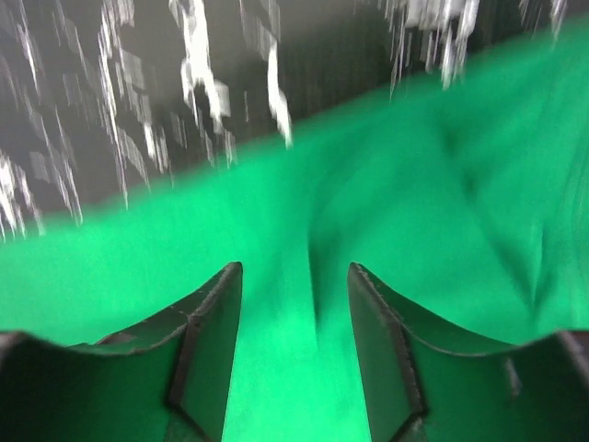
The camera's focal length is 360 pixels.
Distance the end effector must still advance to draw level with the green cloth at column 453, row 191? 4.8 cm.
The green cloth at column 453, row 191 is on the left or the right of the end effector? Right.
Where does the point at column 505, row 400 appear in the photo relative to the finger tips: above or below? Below.
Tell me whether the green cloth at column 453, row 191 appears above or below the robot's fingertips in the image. Above.
